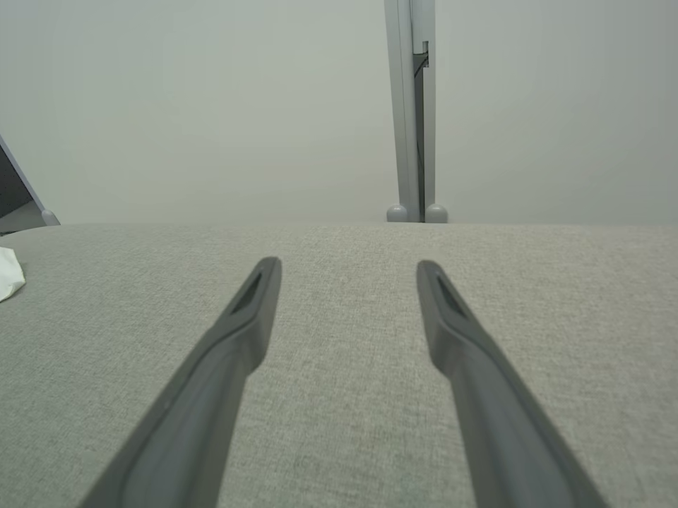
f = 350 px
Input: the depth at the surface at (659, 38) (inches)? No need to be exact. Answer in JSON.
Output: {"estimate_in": 15}
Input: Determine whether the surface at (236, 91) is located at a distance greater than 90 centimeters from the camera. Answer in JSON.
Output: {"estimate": false}
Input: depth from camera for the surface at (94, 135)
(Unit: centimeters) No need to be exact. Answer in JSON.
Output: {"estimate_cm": 75}
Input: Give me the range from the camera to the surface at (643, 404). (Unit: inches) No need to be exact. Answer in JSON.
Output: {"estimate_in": 6}
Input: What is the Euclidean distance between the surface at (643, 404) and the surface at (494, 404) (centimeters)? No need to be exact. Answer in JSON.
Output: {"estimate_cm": 14}
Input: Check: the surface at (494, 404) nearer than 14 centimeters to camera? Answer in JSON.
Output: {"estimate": true}
